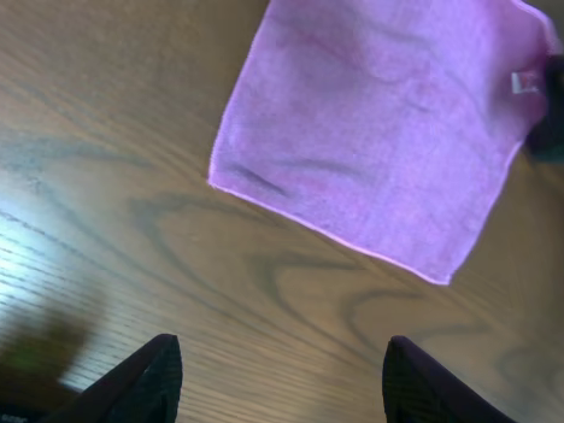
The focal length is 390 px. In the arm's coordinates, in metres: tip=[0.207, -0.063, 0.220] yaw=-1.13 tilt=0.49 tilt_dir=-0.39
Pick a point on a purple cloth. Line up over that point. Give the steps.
Purple cloth: pixel (387, 106)
Going straight down, the gripper lands at: (168, 223)
Error right in the picture: about 0.201 m
Error up in the picture: about 0.102 m
Picture right, in the arm's axes = (cos(yaw), sin(yaw)) = (cos(-1.13), sin(-1.13)) = (0.427, -0.904)
Picture up, in the arm's axes = (-sin(yaw), cos(yaw)) = (0.904, 0.427)
Move = error right * picture right + error up * picture up = 0.201 * (0.427, -0.904) + 0.102 * (0.904, 0.427) = (0.178, -0.138) m
Goal = tip + move = (0.207, -0.063) + (0.178, -0.138) = (0.385, -0.201) m
Length of the move = sqrt(0.178^2 + (-0.138)^2) = 0.225 m
Lined up before the move (within 0.02 m)? 0.225 >= 0.02, so no
